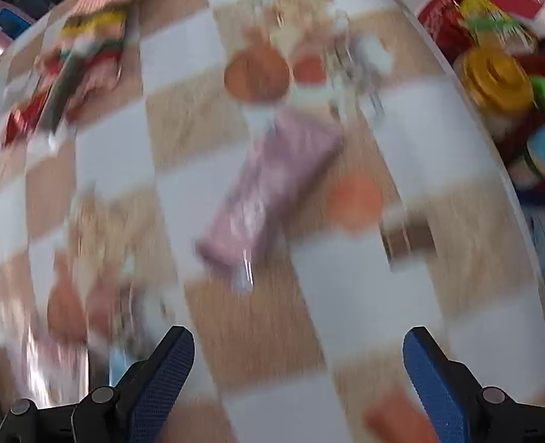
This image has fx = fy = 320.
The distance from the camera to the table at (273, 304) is 161 mm.
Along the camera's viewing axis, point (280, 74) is 185 mm out.
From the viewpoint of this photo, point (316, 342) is 154 mm away.
